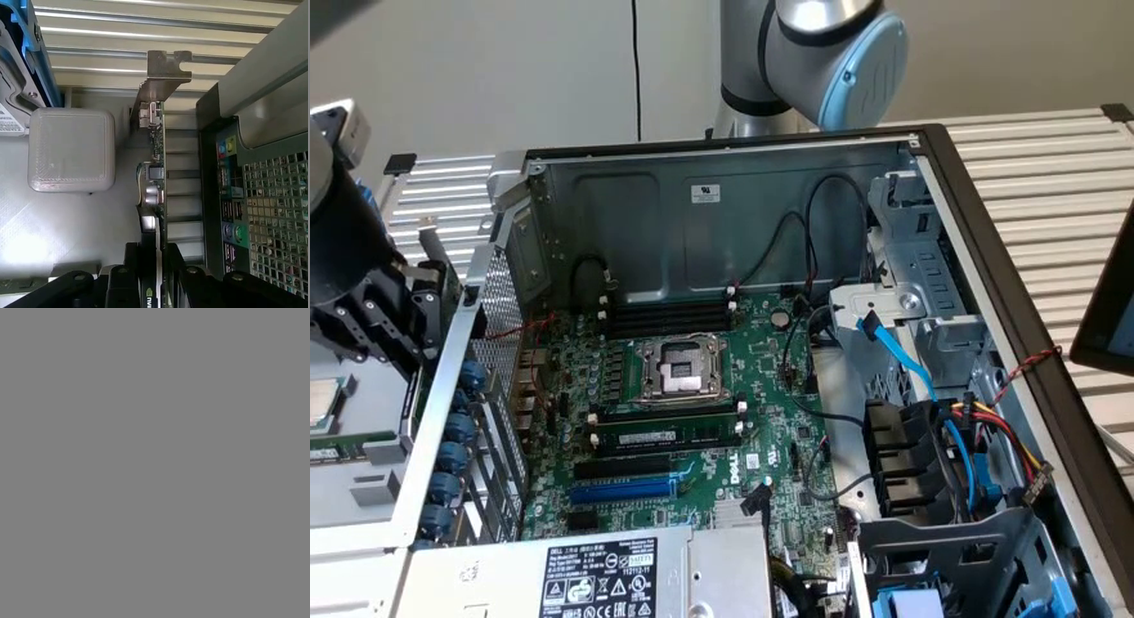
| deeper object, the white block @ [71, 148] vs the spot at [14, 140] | spot at [14, 140] |
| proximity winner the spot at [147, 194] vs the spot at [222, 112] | spot at [147, 194] |
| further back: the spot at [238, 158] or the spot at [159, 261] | spot at [238, 158] |
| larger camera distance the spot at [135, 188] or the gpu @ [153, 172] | spot at [135, 188] |
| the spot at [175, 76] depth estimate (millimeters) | 103 |
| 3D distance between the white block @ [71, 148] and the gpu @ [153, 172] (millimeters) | 64 |
